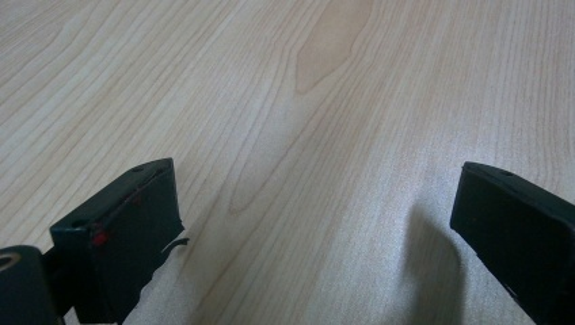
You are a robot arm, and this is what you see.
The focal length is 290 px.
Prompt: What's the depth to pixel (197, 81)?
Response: Approximately 5.1 inches

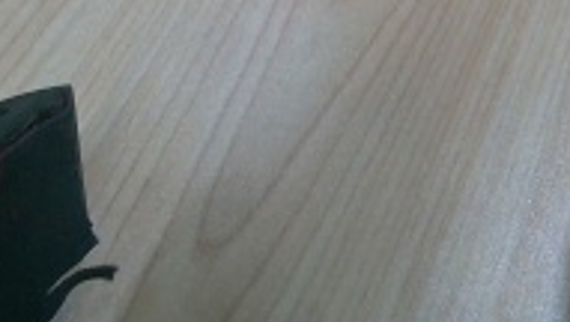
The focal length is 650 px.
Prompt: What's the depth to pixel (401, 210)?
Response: Approximately 4.3 inches

